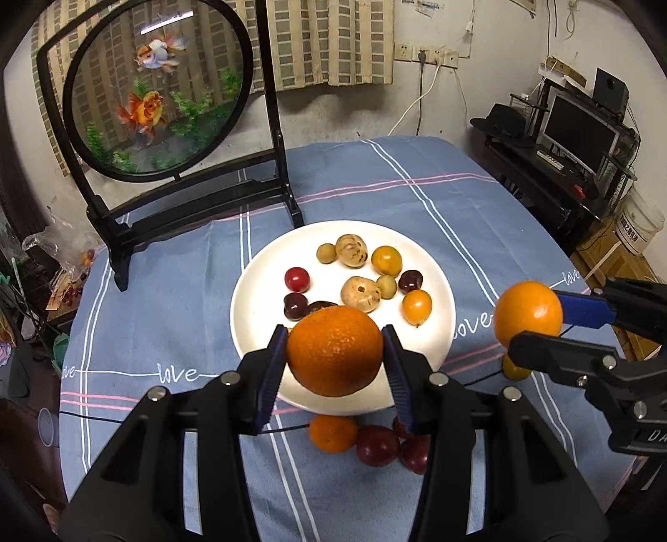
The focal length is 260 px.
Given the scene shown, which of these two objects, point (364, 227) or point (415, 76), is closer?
point (364, 227)

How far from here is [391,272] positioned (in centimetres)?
31.3

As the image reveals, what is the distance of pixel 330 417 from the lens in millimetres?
199

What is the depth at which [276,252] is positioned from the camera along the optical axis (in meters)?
0.336

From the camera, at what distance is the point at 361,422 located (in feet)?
0.722

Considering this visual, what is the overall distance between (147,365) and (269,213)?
0.318m

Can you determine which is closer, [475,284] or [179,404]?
[179,404]

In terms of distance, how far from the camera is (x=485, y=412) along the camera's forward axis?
61 millimetres

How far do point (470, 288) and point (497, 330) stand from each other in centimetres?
23.4

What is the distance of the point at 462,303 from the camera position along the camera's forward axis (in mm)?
297

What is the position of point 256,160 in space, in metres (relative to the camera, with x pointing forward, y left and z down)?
(0.366, 0.120, -0.163)

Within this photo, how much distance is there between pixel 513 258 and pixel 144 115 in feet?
1.940

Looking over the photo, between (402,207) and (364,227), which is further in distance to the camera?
(402,207)

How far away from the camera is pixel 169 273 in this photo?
347mm

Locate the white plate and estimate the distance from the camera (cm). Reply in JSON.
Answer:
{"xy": [259, 292], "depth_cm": 30.6}

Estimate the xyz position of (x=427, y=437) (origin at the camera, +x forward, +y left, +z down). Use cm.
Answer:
(18.3, -8.6, 15.9)

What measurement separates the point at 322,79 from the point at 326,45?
0.466 ft

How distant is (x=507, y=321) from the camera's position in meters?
0.094
